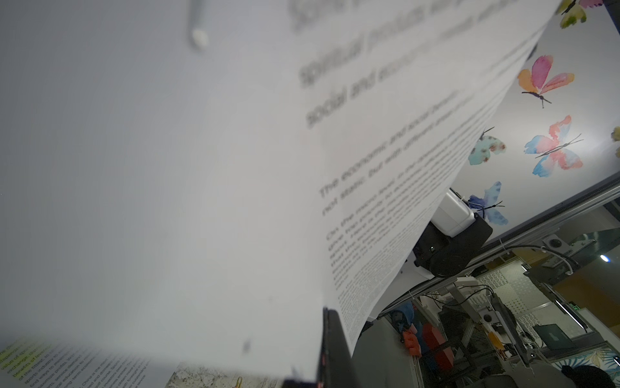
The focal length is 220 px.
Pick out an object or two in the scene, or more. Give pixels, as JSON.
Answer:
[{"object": "yellow-marked sheet", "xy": [51, 365]}, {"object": "worktop", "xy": [201, 377]}, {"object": "held sheet", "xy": [386, 141]}]

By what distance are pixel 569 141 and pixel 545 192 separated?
5.54 inches

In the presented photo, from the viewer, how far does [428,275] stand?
0.403 m

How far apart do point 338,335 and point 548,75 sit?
842mm

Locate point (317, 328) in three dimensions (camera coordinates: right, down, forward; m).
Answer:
(0.002, 0.053, 0.095)

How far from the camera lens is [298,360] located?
0.066m

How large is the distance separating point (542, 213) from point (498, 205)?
0.398ft

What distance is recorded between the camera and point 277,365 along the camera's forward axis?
0.354 ft

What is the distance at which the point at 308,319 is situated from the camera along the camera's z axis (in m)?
0.084

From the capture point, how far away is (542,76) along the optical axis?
1.850 feet

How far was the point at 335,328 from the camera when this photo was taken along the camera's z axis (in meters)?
0.081

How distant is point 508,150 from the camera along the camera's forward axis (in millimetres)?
634

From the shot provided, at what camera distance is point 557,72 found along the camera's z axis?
0.554 metres

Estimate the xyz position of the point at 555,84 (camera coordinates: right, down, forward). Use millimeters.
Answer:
(631, -277, 563)
